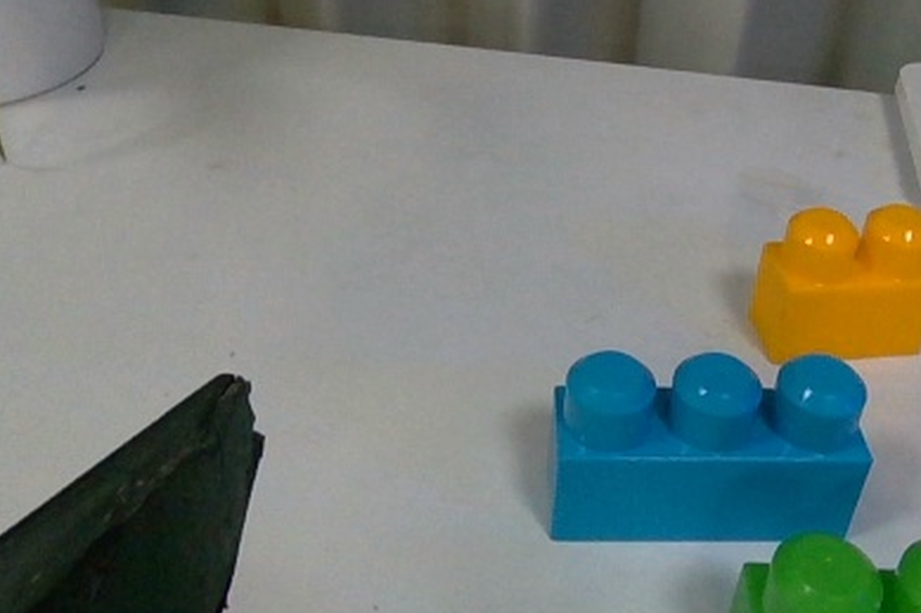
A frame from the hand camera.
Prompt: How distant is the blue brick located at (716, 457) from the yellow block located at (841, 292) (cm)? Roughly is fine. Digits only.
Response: 11

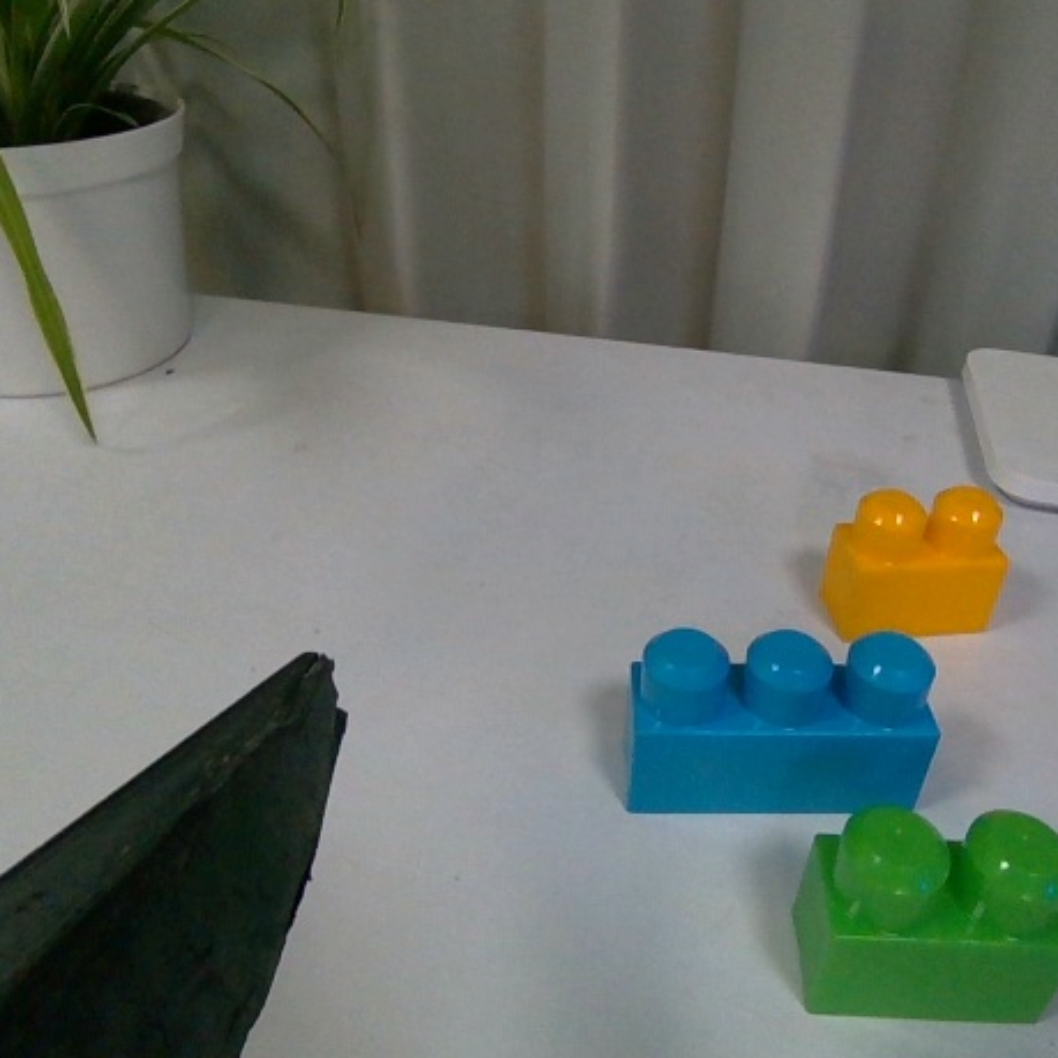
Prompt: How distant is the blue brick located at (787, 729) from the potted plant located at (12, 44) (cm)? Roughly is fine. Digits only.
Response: 49

